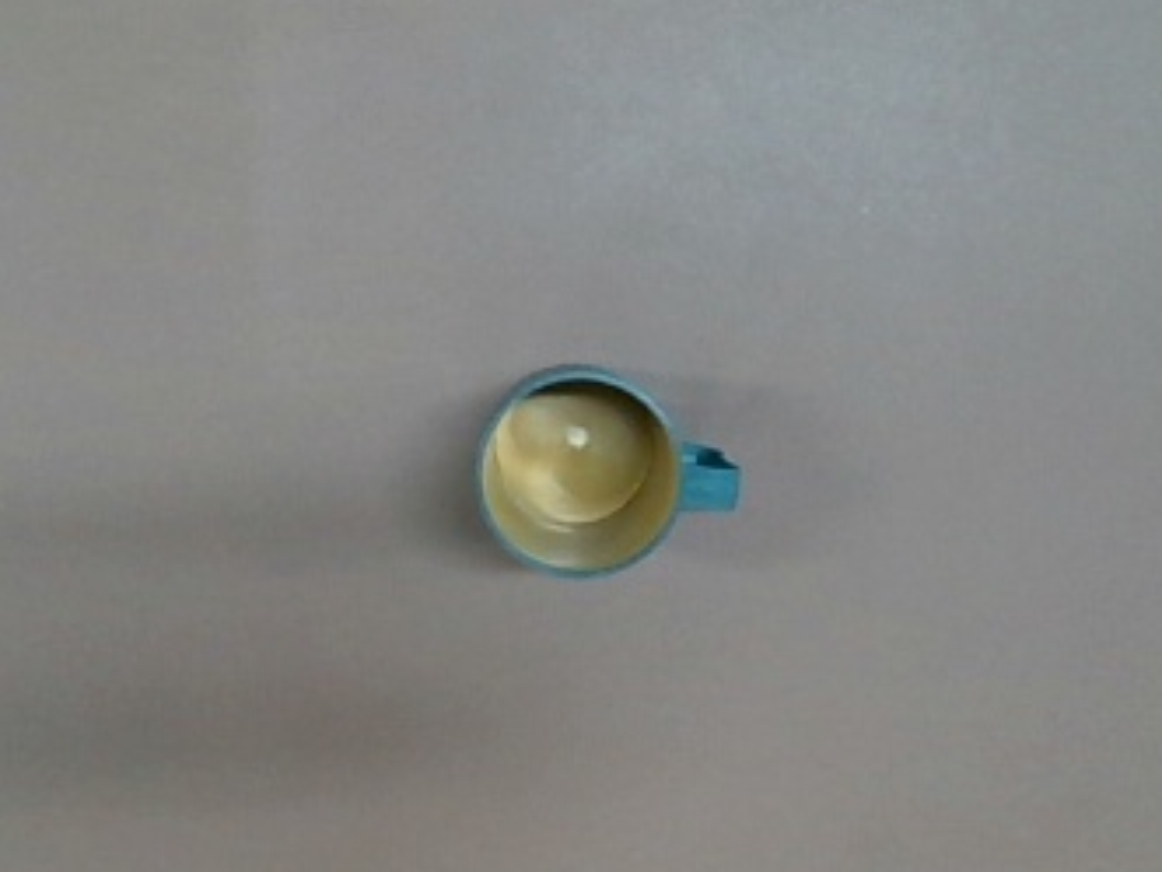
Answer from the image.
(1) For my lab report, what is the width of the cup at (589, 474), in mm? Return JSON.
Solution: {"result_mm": 96}
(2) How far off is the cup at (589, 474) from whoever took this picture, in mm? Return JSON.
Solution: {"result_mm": 615}
